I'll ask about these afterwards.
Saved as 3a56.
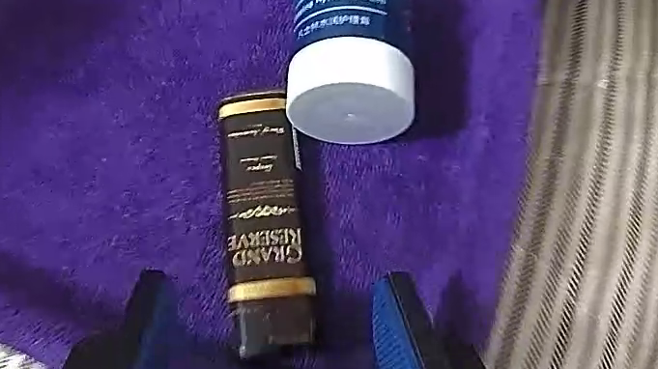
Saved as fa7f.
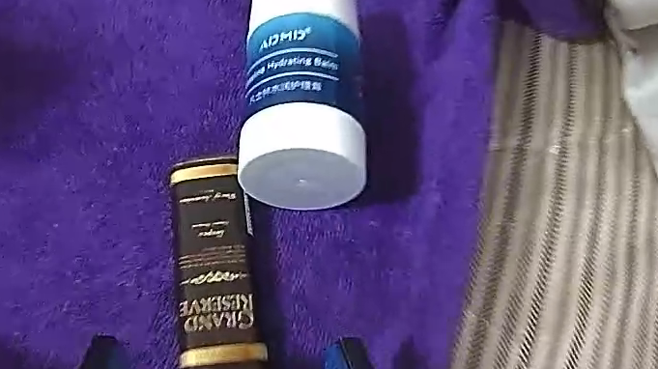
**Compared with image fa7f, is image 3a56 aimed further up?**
No.

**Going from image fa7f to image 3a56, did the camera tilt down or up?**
Down.

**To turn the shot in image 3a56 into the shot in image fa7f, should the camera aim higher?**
Yes.

